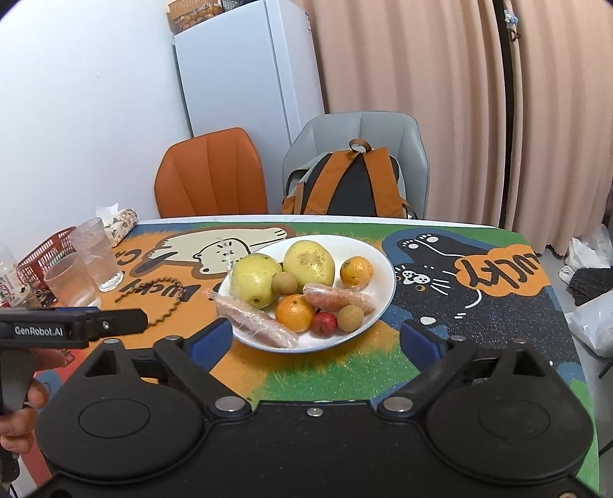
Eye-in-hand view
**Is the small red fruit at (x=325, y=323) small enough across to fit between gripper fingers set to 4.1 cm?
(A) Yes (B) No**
(A)

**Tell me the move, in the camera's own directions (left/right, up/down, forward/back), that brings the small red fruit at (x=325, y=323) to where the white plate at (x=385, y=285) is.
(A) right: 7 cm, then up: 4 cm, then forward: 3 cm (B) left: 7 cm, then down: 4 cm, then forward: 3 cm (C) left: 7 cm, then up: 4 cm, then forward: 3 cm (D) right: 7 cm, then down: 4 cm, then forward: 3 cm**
(A)

